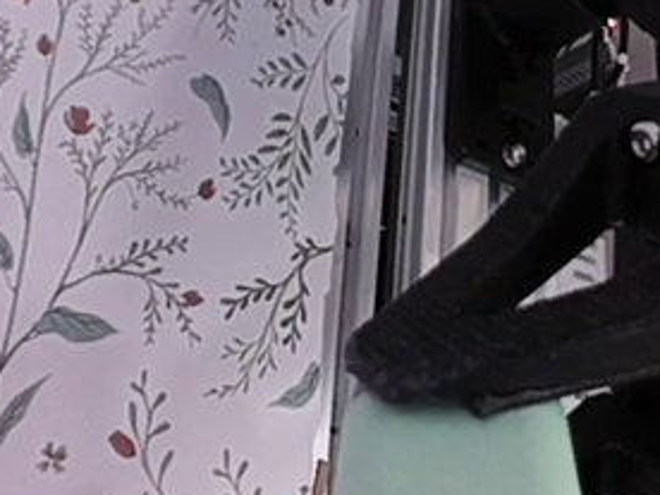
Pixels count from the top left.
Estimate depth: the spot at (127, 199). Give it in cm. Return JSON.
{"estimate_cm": 29.9}

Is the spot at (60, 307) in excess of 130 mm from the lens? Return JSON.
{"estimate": true}

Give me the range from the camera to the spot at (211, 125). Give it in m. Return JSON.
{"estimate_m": 0.326}

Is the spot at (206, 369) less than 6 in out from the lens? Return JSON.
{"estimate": false}

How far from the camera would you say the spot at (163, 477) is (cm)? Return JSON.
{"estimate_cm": 28.2}

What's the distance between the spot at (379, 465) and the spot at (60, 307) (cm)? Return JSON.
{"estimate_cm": 21.6}

